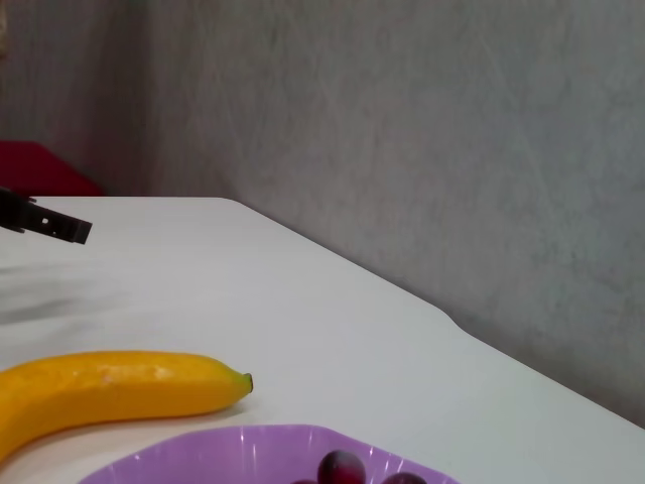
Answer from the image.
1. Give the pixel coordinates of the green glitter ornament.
I can't answer that: there isn't a green glitter ornament in the photo.
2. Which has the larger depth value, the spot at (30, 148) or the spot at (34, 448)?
The more distant is the spot at (30, 148).
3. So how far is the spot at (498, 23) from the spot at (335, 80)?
Close to 235 millimetres.
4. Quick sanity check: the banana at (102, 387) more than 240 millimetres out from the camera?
yes
